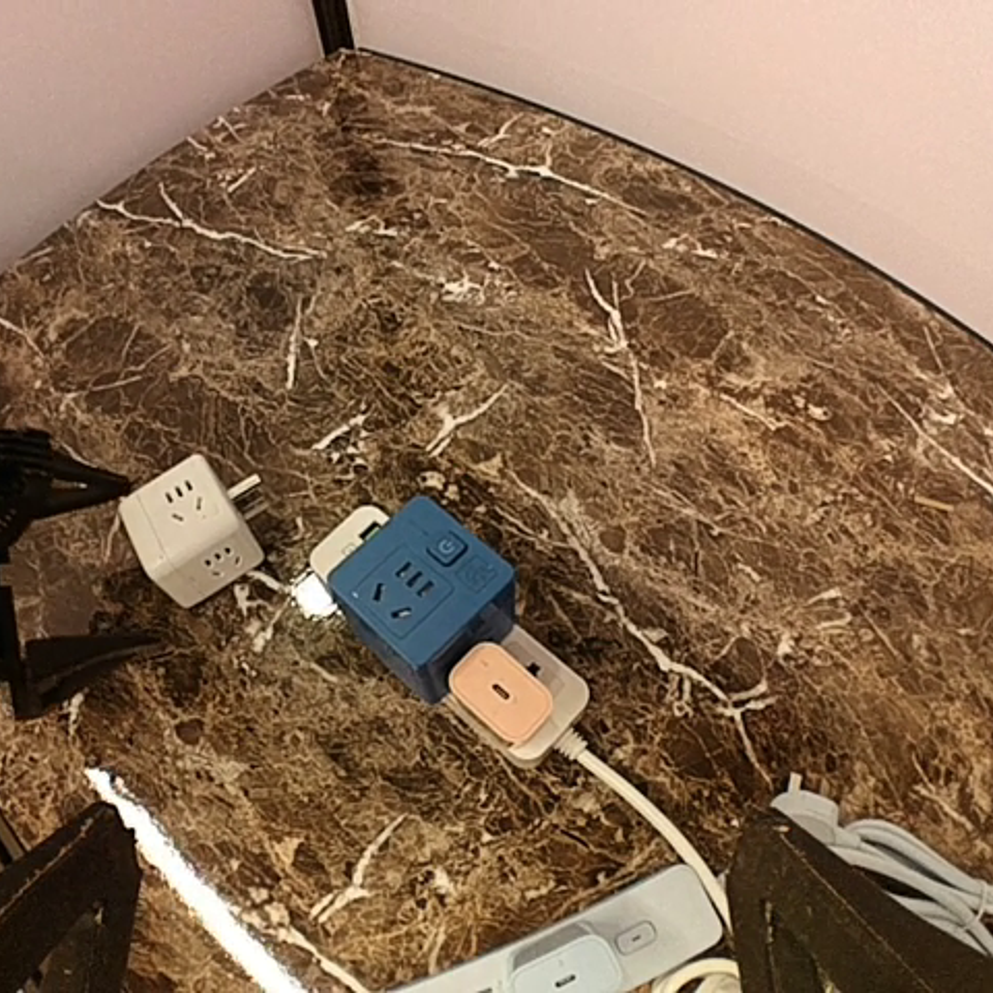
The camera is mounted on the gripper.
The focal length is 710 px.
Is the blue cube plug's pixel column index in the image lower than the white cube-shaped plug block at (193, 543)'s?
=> no
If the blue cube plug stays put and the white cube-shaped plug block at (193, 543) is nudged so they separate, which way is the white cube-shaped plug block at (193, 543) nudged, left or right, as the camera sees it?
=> left
